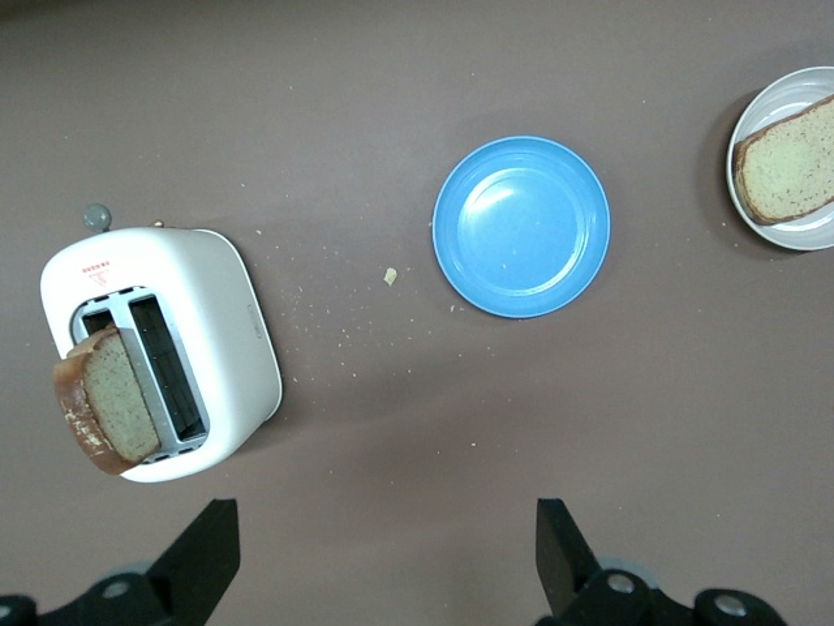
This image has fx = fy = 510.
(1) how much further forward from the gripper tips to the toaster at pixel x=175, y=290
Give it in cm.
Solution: 26.3 centimetres.
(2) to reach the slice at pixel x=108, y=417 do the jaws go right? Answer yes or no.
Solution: No.
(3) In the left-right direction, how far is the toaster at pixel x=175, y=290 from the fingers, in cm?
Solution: Left by 19.6 centimetres.
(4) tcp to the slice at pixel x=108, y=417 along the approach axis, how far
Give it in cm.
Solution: 21.0 centimetres.
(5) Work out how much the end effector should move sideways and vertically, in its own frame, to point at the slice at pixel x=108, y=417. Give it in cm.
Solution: Left by 22.5 centimetres / down by 3.1 centimetres.
